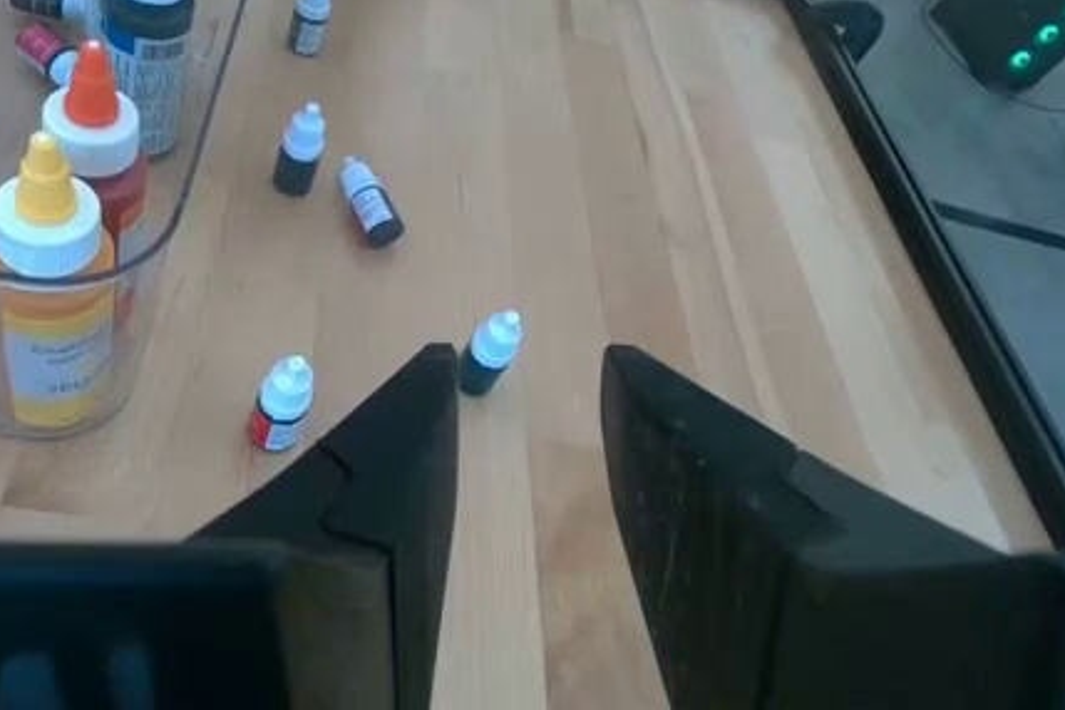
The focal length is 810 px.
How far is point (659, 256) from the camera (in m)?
0.44
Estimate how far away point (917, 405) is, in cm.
43.3
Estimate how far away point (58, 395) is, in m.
0.25
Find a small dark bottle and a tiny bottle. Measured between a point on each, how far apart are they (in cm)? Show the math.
Small dark bottle: at (383, 227), depth ≈ 36.4 cm
Tiny bottle: at (306, 130), depth ≈ 35.6 cm
Gap in the image plane ≈ 5.4 cm
Depth gap = 36.4 - 35.6 = 0.8 cm
Total distance = √(gap in the image plane² + depth gap²) = √(5.4² + 0.8²) = 5.5 cm
